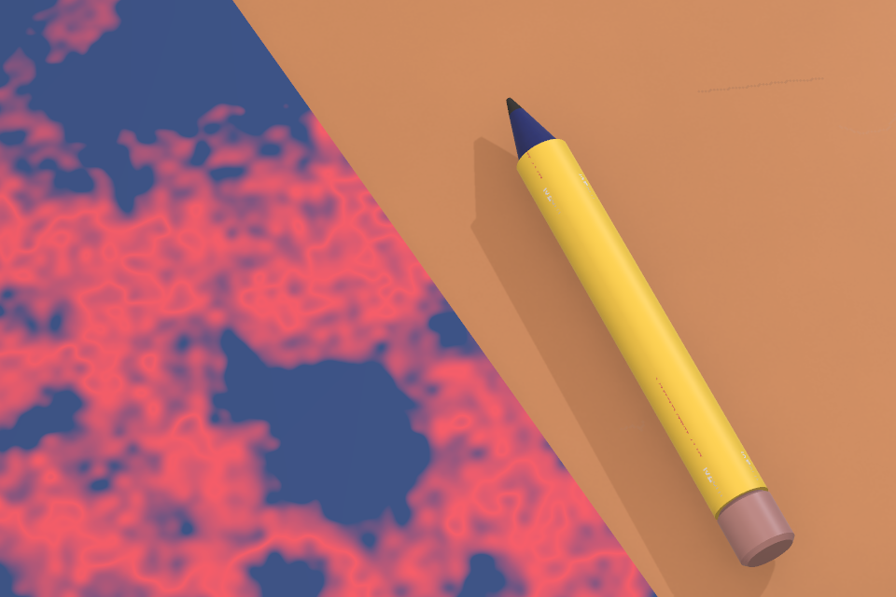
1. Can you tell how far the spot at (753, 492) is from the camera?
about 0.468 meters
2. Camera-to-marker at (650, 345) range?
about 0.483 meters
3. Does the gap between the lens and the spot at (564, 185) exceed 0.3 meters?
yes
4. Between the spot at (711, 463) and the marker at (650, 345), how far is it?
about 0.029 meters
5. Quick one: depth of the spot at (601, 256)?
about 0.493 meters
